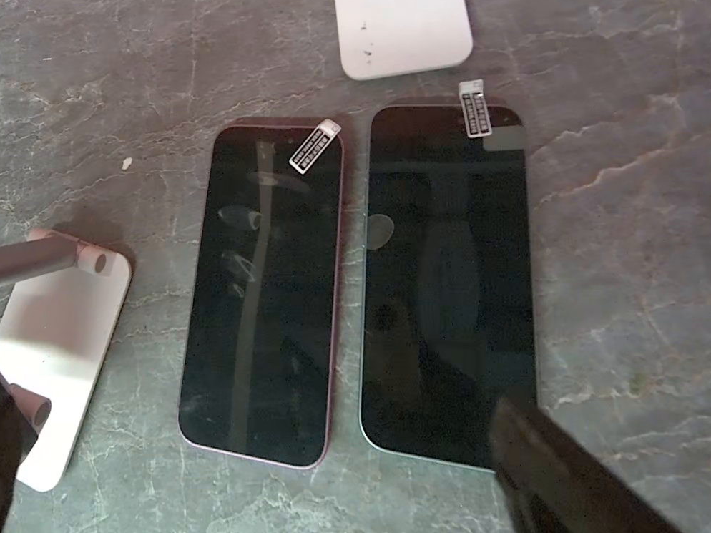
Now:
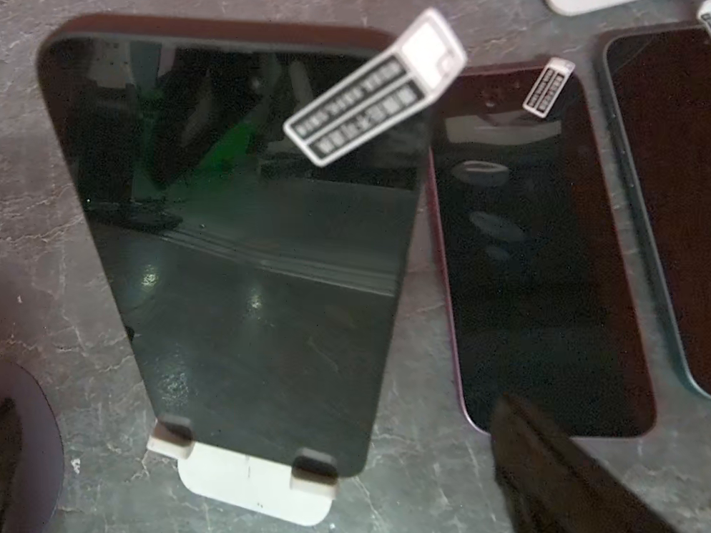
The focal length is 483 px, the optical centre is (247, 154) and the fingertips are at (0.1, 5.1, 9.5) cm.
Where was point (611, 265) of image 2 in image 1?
[323, 314]
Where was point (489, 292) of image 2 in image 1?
[221, 322]
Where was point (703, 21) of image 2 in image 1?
[462, 101]
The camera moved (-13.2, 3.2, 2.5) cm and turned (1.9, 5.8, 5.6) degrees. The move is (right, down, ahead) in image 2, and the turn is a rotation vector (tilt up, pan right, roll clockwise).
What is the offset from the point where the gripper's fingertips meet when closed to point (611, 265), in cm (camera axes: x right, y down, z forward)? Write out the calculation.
Match in image 1: (323, 314)
Lens distortion: small
Corrected for the turn = (323, 314) rotated by (-1.9, -5.8, -5.6) degrees = (290, 324)
Disparity in x = 290 - 611 = -321 px
Pixels from centre = 290 - 247 = 43 px
Depth = (focal length * move right - pixels from centre * move ahead) / disparity = (483 * (-13.2) - 43 * 2.5) / (-321) = (-6375.6 - 107.5) / (-321) = -6483.1 / (-321) = 20.2 cm
Right of the camera ≈ 15.2 cm
Down from the camera ≈ 4.3 cm
From the fingertips = (right, down, depth) - fingertips = (15.2, 4.3, 20.2) - (0.1, 5.1, 9.5) = (15.1, -0.8, 10.7) cm
Would closing now pinch that exact spot? no
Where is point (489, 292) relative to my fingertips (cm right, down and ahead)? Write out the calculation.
Match in image 1: (221, 322)
Lens distortion: small
Corrected for the turn = (221, 322) rotated by (-1.9, -5.8, -5.6) degrees = (189, 346)
Disparity in x = 189 - 489 = -300 px
Pixels from centre = 189 - 247 = -58 px
Depth = (focal length * move right - pixels from centre * move ahead) / disparity = (483 * (-13.2) - (-58) * 2.5) / (-300) = (-6375.6 - (-145)) / (-300) = -6230.6 / (-300) = 20.8 cm
Right of the camera ≈ 10.4 cm
Down from the camera ≈ 5.6 cm
From the fingertips = (right, down, depth) - fingertips = (10.4, 5.6, 20.8) - (0.1, 5.1, 9.5) = (10.3, 0.5, 11.3) cm
Would closing now pinch that exact spot? no
